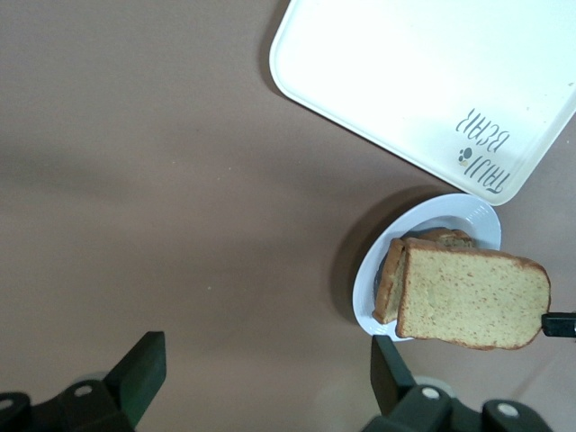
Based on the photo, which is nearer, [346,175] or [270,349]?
[346,175]

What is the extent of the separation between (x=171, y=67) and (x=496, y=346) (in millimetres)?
437

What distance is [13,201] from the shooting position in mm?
278

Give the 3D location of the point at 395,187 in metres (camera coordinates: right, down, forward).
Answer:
(0.121, -0.038, 0.405)

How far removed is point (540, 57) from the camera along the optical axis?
0.39 m

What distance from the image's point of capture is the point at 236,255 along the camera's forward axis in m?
0.37

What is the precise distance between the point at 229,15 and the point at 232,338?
1.114 ft

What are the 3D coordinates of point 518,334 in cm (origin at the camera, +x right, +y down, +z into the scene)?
(25.5, 12.8, 38.6)

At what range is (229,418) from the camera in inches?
19.07

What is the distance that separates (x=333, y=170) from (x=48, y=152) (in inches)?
9.98

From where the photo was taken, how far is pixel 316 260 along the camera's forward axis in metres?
0.41

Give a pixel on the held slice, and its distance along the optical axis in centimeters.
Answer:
[472, 297], 38.9 centimeters

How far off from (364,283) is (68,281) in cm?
30.6

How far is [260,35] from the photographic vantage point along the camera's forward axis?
0.940 ft

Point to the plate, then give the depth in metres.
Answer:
(459, 212), 0.417 metres

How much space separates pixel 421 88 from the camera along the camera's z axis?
35.5 centimetres

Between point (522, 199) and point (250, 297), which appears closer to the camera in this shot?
point (250, 297)

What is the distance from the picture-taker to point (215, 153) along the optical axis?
317 millimetres

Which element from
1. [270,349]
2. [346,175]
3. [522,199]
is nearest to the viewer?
[346,175]
